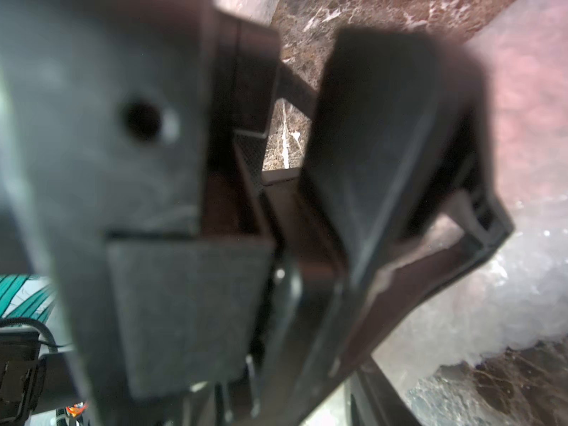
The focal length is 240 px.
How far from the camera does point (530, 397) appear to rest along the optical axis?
0.104m

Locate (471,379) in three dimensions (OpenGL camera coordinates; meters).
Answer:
(0.093, -0.077, -0.116)

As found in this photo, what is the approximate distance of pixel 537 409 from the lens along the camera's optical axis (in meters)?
0.102

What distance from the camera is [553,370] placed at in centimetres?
10.2

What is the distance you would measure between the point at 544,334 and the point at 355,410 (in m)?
0.100

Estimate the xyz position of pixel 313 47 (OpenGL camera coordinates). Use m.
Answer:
(0.031, 0.159, -0.250)

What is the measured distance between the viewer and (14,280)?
50.3cm

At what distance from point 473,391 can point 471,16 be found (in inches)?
8.42

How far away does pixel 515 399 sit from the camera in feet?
0.347

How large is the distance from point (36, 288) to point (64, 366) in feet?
1.102

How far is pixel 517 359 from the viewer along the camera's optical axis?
0.358 ft

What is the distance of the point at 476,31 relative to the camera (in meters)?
0.160

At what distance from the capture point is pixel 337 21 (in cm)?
24.0

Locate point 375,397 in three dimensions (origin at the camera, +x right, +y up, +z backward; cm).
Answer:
(2.5, -4.7, -6.4)

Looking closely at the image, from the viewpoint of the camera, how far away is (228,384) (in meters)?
0.041
